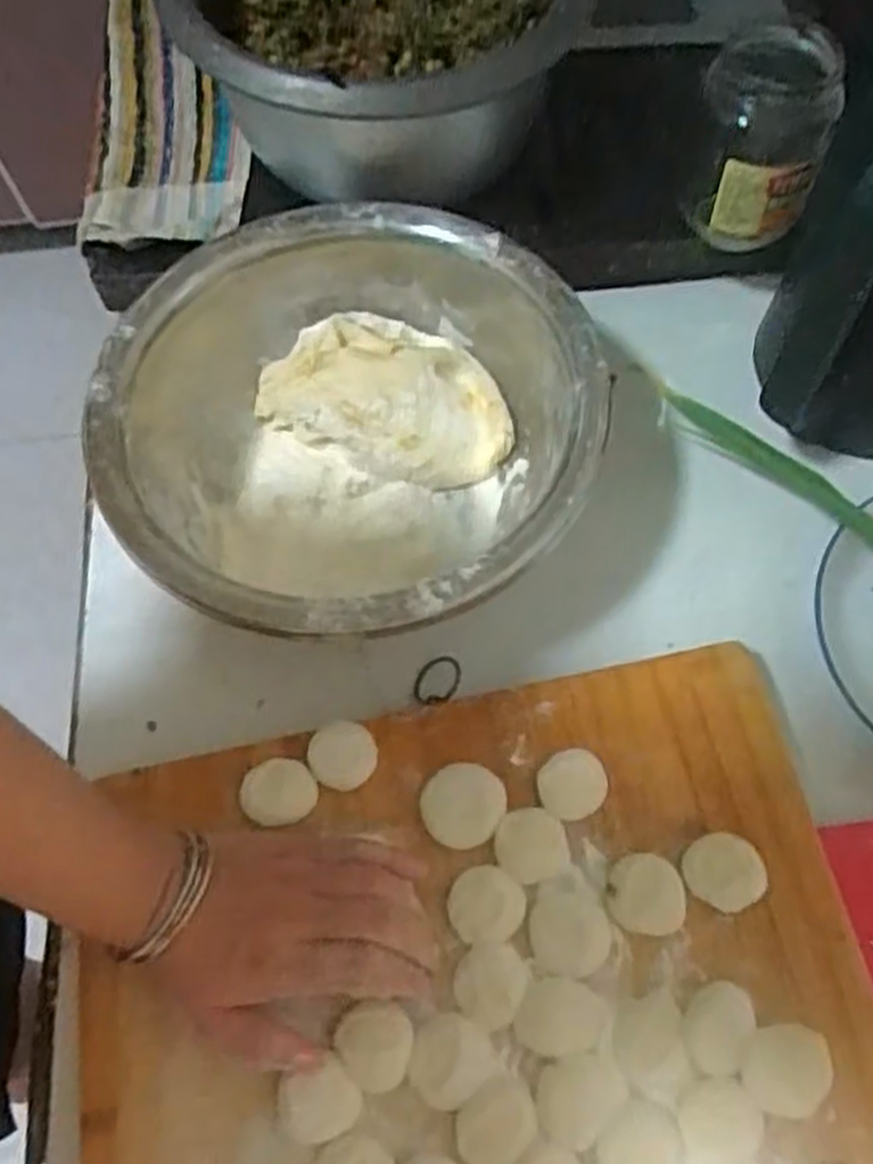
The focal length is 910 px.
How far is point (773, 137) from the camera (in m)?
0.517
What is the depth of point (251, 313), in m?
0.474
